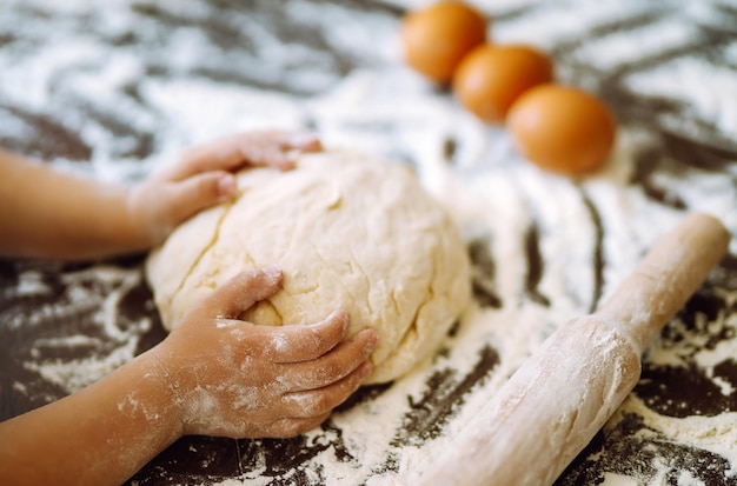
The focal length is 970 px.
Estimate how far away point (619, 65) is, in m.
0.638
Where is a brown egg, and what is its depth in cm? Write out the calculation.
Location: (562, 128)
Edge pixels: (509, 113), (612, 144)
Size in the image = √((612 − 509)² + (144 − 113)²) = 108 px
Actual size ≈ 6.0 cm
Distance from the camera = focal length × actual size / size in the image = 970 × 6.0 / 108 = 53.9 cm
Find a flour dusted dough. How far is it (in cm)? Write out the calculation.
Location: (329, 253)
Edge pixels: (171, 237), (467, 270)
Size in the image = √((467 − 171)² + (270 − 237)²) = 298 px
Actual size ≈ 13.8 cm
Distance from the camera = focal length × actual size / size in the image = 970 × 13.8 / 298 = 44.9 cm
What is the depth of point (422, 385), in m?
0.453
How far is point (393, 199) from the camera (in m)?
0.466
